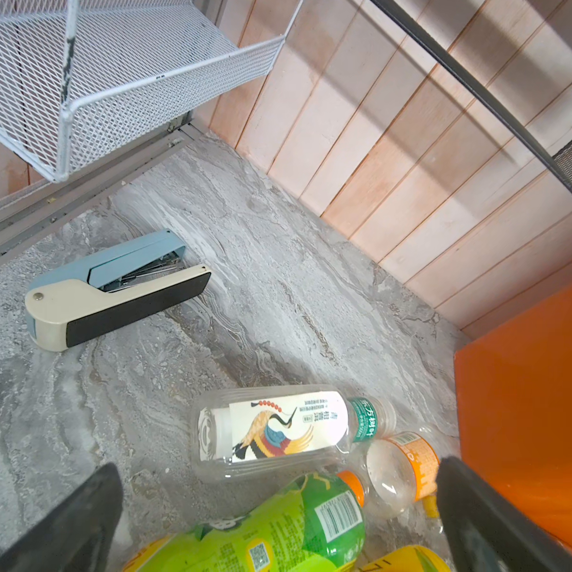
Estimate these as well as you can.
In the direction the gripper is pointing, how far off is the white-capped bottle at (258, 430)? 10.8 cm
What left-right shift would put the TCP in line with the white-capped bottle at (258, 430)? left: 1.3 cm
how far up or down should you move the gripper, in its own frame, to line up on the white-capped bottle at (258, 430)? down: 10.1 cm
